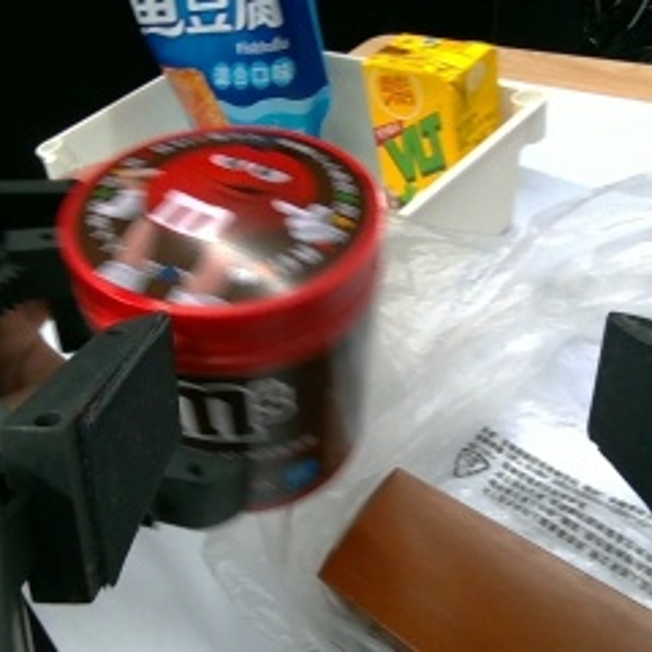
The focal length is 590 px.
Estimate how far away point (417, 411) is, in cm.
26.9
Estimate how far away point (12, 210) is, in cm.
17.7
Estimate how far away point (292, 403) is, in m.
0.121
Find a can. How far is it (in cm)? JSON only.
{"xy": [221, 226], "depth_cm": 11.4}
